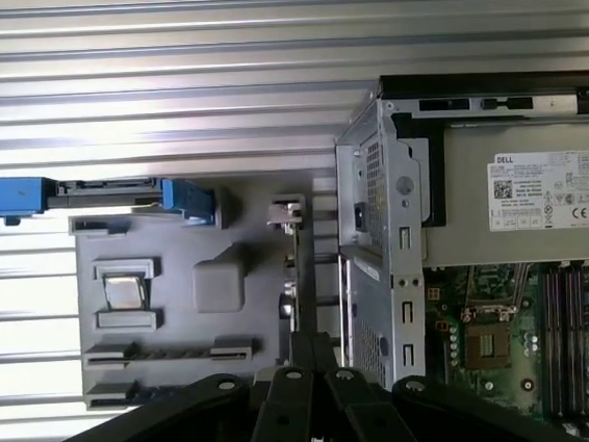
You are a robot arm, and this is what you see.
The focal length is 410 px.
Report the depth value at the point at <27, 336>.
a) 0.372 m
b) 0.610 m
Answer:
a
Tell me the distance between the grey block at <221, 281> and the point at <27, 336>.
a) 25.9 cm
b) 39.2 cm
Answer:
a
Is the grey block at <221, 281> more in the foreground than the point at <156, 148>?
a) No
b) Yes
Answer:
b
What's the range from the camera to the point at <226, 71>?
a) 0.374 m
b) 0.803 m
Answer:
a
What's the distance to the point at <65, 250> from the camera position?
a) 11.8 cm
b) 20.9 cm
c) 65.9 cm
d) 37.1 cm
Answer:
d
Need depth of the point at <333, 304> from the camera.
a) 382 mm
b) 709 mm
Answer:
a
